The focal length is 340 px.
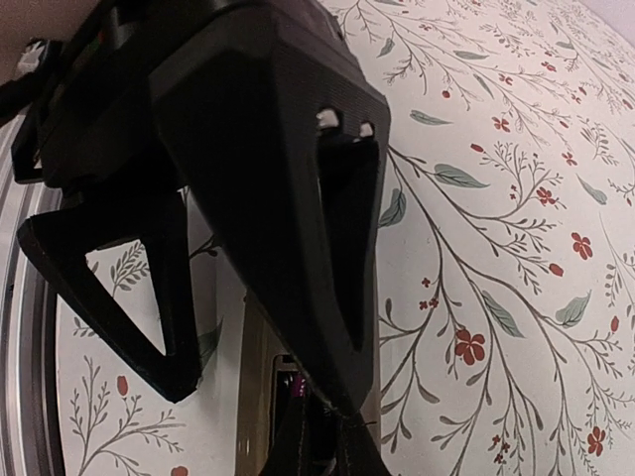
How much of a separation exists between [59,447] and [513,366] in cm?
21.8

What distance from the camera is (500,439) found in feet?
0.35

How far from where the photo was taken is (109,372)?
0.12m

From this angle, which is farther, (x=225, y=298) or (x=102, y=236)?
(x=225, y=298)

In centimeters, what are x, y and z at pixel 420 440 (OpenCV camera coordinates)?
(3.9, 7.9, 11.0)

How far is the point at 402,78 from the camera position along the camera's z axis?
20.9 cm

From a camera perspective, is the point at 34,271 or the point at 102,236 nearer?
the point at 102,236

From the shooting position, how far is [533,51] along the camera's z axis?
0.25 m

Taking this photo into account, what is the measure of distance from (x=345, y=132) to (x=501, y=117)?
0.18 m

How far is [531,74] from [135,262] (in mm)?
318

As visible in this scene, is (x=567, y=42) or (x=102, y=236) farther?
(x=567, y=42)

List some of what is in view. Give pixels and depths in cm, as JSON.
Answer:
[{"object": "remote", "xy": [254, 387], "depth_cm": 10.1}]

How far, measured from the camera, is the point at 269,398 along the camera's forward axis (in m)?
0.10

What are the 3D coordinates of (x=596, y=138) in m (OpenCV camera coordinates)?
(0.217, -0.076, 0.194)

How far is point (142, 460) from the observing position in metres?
0.10

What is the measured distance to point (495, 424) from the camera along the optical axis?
0.363ft

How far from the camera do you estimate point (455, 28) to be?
255 millimetres

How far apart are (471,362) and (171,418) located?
0.12 meters
